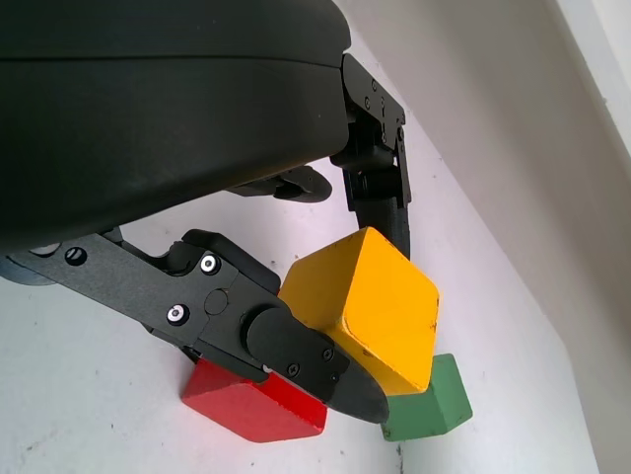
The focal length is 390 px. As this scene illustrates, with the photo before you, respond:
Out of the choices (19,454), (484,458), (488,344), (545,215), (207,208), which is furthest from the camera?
(545,215)

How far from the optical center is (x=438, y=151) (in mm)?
523

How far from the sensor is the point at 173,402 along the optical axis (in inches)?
5.94

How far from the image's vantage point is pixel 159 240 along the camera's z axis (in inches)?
6.73

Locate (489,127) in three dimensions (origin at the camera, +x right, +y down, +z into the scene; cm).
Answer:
(22.6, -13.7, 49.8)

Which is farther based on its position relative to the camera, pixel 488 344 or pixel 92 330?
pixel 488 344

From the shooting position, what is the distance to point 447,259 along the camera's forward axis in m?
0.41

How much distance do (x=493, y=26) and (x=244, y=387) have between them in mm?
483

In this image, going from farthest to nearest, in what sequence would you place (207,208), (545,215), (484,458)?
(545,215) → (484,458) → (207,208)

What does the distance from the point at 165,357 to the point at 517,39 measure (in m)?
0.49

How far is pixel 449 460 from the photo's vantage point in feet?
0.87

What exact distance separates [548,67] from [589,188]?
164 mm

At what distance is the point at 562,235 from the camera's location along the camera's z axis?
53.5 cm

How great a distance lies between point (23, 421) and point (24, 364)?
0.02m

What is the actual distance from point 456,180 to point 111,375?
497mm

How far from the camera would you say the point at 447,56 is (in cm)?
46.7

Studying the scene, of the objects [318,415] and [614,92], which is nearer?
[318,415]

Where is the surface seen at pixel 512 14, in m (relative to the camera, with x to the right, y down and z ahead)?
(0.221, -0.246, 0.430)

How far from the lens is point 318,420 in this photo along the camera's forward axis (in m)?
0.14

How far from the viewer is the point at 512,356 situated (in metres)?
0.43

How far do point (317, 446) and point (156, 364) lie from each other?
0.09m

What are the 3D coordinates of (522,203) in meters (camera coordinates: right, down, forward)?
(0.287, -0.041, 0.533)

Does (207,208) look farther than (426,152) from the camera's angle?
No
